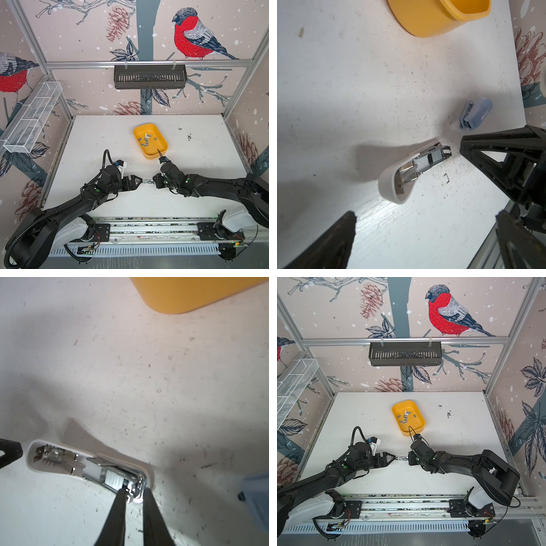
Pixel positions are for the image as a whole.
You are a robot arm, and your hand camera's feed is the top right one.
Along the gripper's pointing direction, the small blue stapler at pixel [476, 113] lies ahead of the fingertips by 16 centimetres.
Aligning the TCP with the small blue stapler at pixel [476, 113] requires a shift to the right.
